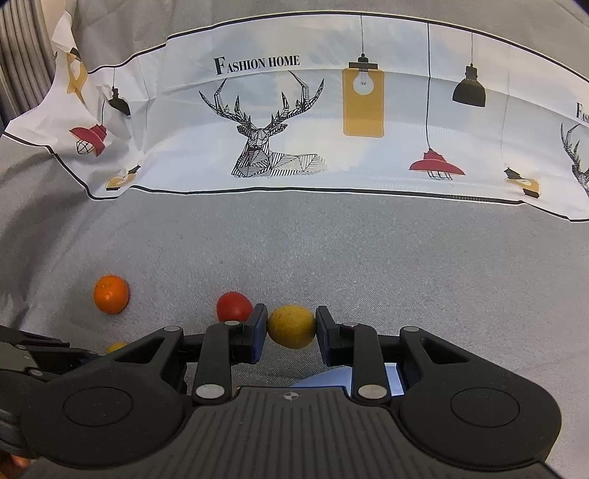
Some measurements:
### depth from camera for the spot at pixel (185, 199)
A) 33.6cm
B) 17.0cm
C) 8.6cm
A) 33.6cm

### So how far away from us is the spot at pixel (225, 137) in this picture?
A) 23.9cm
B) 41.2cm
B) 41.2cm

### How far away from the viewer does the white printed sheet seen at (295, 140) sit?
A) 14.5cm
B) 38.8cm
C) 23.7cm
B) 38.8cm

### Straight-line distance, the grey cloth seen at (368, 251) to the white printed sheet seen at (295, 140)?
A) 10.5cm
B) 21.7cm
B) 21.7cm

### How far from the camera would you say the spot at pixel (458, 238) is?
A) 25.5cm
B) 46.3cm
A) 25.5cm

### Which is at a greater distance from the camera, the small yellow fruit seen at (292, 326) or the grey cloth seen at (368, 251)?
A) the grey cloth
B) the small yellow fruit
A) the grey cloth

